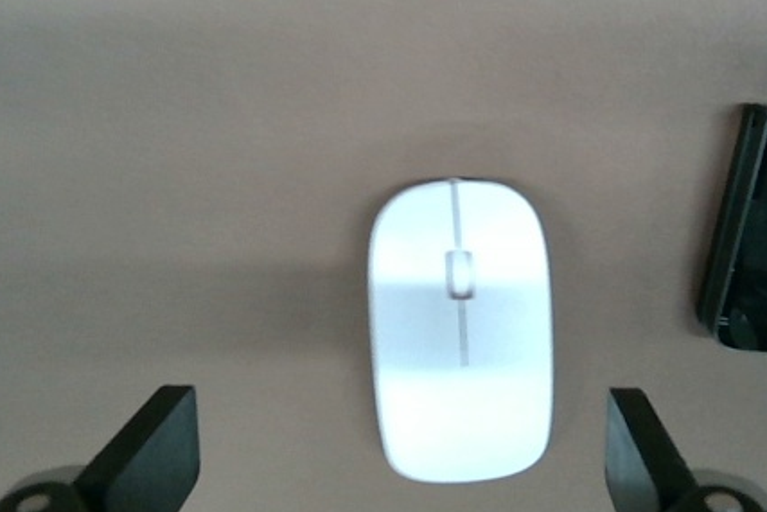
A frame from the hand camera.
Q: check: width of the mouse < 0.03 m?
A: Nope
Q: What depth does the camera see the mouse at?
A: Around 0.212 m
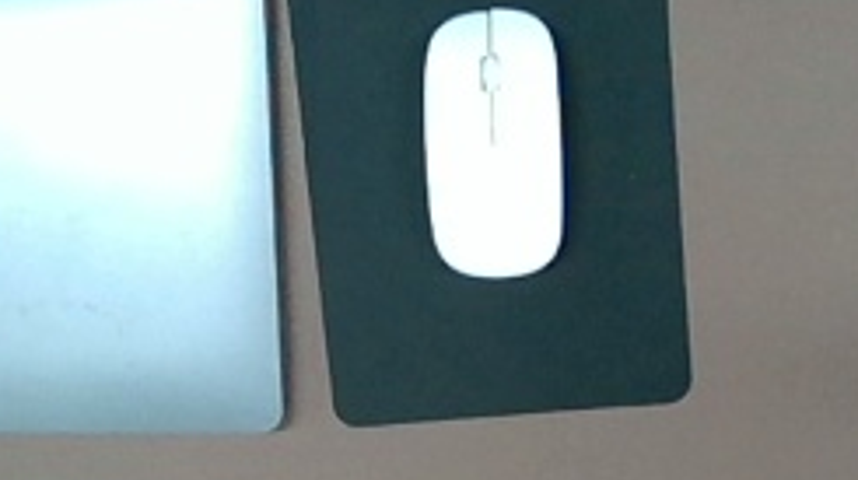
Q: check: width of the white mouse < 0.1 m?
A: Yep
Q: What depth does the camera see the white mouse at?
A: Around 0.586 m
